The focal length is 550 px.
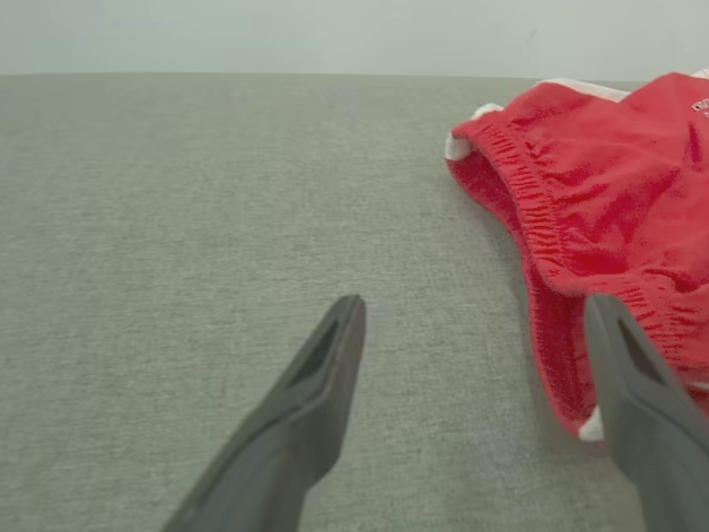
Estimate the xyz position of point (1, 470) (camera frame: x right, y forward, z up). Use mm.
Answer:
(-105, 182, -62)

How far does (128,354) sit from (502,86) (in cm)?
33.6

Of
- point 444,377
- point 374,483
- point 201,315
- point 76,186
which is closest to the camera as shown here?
point 374,483

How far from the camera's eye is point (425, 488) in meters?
0.17

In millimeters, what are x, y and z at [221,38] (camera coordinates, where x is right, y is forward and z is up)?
(-132, 613, 234)

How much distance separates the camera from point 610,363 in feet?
0.27

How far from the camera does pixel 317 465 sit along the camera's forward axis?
8.6 cm

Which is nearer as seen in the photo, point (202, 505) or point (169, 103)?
point (202, 505)

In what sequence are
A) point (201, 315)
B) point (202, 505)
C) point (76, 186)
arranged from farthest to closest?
1. point (76, 186)
2. point (201, 315)
3. point (202, 505)

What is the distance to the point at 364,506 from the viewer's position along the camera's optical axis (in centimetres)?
16.5

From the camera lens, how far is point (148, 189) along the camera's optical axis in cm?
29.1

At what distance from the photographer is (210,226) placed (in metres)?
0.27

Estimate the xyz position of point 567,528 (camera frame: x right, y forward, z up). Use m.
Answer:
(0.064, 0.154, -0.081)

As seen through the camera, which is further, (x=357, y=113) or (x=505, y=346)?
(x=357, y=113)

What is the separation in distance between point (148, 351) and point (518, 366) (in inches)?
5.28

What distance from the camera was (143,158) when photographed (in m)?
0.32

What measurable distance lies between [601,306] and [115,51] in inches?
25.03

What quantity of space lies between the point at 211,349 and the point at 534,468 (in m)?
0.12

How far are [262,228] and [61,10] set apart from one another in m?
0.47

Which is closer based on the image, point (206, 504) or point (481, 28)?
point (206, 504)

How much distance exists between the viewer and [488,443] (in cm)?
17.5

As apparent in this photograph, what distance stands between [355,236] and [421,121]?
134 millimetres

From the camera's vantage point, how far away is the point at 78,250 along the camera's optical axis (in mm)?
257
